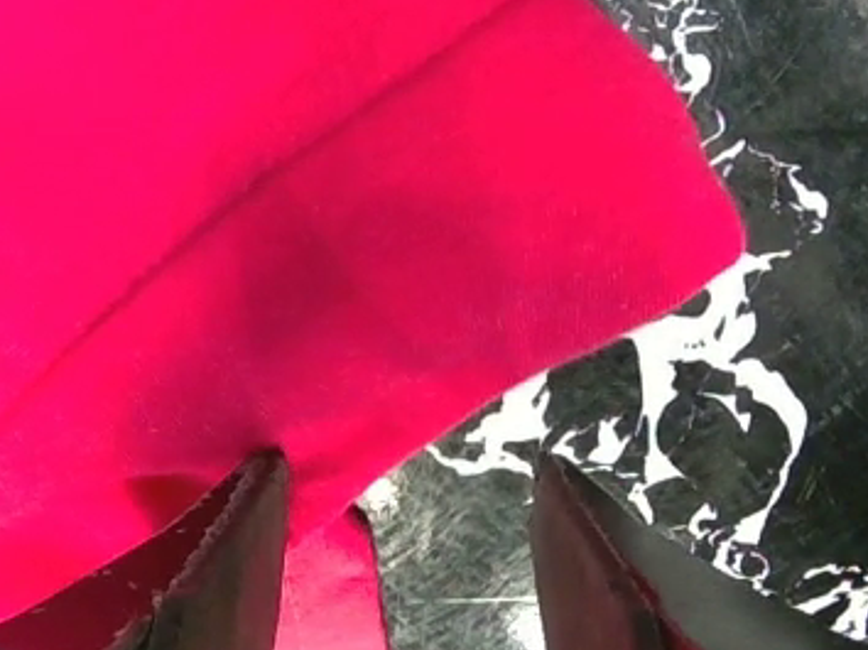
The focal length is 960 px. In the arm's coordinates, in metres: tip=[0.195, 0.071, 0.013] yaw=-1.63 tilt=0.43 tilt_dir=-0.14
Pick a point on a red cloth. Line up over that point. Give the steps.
Red cloth: pixel (116, 123)
Going straight down, the gripper lands at: (405, 474)
Offset right in the image ≈ -0.037 m
Offset up in the image ≈ 0.055 m
Image right, in the arm's axes = (cos(yaw), sin(yaw)) = (cos(-1.63), sin(-1.63)) = (-0.059, -0.998)
Image up, in the arm's axes = (-sin(yaw), cos(yaw)) = (0.998, -0.059)
Move = offset right × image right + offset up × image up = -0.037 × (-0.059, -0.998) + 0.055 × (0.998, -0.059) = (0.057, 0.034) m
Target = tip + move = (0.195, 0.071) + (0.057, 0.034) = (0.252, 0.105) m
Length of the move = √(0.057² + 0.034²) = 0.066 m
Already lined up (within 0.02 m)? 0.066 ≥ 0.02, so no
